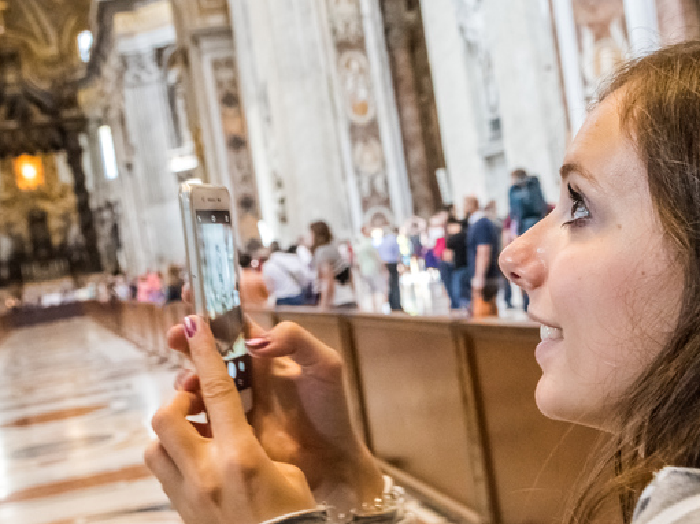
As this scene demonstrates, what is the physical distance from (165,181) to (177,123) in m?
2.17

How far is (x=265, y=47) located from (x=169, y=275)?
6.67 metres

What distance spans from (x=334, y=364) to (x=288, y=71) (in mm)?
13951

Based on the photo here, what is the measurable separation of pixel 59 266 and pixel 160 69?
23.4 m

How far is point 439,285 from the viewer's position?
16722 mm

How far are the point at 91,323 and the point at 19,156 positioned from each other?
23165mm

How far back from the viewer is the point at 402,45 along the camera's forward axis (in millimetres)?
19624

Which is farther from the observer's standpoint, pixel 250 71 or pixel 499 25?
pixel 250 71

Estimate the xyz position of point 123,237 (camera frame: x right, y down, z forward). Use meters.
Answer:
(-11.09, -1.21, 46.54)

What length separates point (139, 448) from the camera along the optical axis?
25.3 feet

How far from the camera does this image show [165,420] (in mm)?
1067

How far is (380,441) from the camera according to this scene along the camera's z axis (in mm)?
5666

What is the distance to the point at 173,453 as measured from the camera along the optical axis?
108 cm

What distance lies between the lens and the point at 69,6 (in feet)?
169

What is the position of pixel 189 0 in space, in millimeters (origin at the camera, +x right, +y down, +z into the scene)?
(-3421, -5577, 20428)

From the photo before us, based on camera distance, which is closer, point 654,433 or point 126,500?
point 654,433

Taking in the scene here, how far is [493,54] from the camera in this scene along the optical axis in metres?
9.84

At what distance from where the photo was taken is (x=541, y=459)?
3.55 m

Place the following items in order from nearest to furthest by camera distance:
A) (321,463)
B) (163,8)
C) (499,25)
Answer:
(321,463)
(499,25)
(163,8)

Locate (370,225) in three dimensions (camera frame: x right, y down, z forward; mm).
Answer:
(311, -560, 14469)

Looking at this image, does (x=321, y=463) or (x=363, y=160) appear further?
(x=363, y=160)

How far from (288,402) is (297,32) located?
14.1 m

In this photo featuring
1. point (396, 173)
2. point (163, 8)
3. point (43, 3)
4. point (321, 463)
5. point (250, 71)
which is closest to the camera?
point (321, 463)
